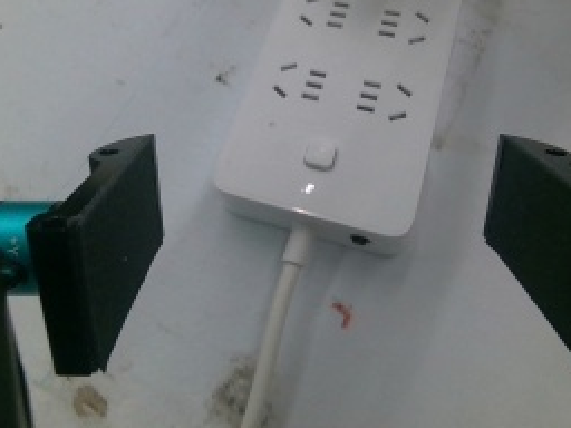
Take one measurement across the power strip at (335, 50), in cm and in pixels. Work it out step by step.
Physical span ~ 8.3 cm
Endpoints: (269, 34), (442, 77)
Span in pixels = sqrt((442 - 269)**2 + (77 - 34)**2) = 178 px
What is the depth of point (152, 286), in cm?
22.1
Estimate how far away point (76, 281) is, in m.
0.074
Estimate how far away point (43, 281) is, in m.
0.074
